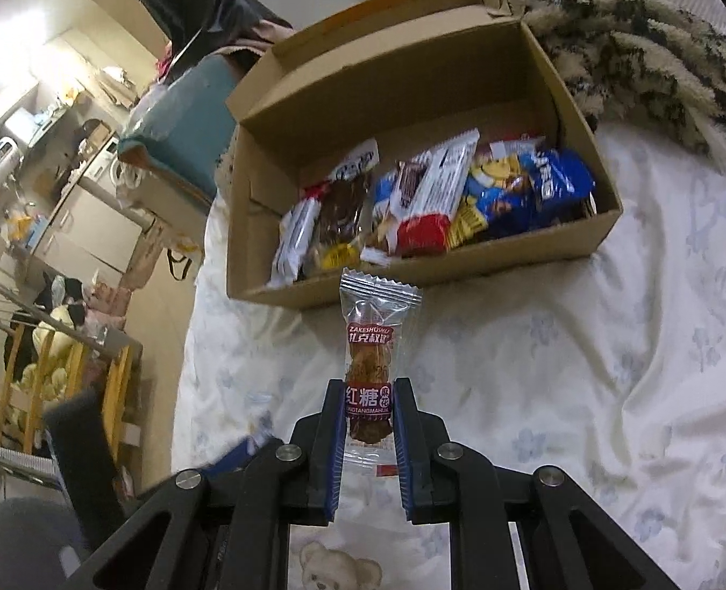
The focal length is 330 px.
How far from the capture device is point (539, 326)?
0.21 meters

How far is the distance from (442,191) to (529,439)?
16.7cm

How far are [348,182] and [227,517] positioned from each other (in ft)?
0.95

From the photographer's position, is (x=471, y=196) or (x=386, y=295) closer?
(x=386, y=295)

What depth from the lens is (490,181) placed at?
18.9 centimetres

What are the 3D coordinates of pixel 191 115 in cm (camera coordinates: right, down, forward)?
(-35.2, -37.0, 54.2)

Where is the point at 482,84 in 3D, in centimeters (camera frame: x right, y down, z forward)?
(11.0, -19.9, 25.1)

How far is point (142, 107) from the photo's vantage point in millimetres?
699

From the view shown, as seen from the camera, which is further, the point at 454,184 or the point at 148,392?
the point at 148,392

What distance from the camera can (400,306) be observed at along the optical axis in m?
0.14

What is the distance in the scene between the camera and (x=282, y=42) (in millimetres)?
347

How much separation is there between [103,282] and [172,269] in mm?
1212

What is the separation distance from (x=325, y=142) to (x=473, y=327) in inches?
9.69

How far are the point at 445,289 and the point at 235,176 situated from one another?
210 millimetres

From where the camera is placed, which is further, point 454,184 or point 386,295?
point 454,184

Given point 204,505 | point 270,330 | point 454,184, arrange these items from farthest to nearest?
1. point 270,330
2. point 454,184
3. point 204,505

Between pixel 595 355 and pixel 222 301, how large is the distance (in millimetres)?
402

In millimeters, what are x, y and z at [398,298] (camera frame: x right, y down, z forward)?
(16, 2, 146)

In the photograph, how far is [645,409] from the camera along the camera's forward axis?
0.14 m

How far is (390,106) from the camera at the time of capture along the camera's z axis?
0.937 feet

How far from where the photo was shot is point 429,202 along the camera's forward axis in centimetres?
19.2

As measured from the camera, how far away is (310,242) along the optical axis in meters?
0.27

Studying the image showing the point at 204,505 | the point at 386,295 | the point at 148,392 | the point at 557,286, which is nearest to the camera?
the point at 204,505
